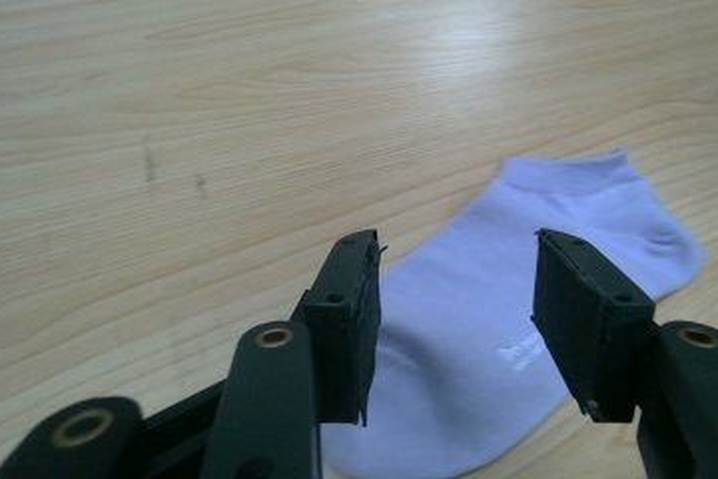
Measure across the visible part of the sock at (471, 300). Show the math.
Real size ≈ 8.1 cm
Endpoints: (421, 246), (562, 398)
Size in the image = sqrt((562 - 421)^2 + (398 - 246)^2) = 207 px
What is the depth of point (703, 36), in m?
0.29
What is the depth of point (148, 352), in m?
0.16
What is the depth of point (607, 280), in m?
0.08
